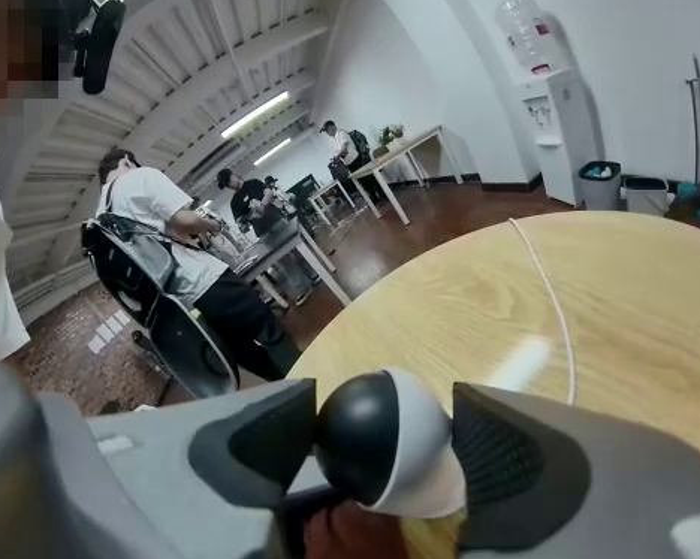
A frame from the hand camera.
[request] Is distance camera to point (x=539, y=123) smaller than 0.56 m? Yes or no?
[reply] No
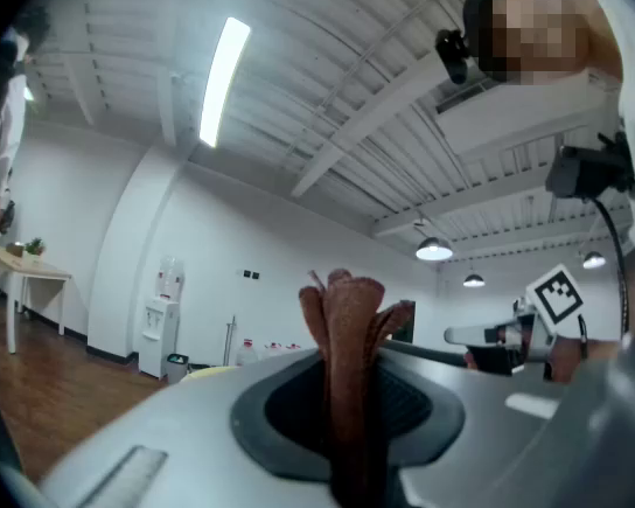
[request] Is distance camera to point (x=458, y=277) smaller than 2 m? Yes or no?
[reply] No
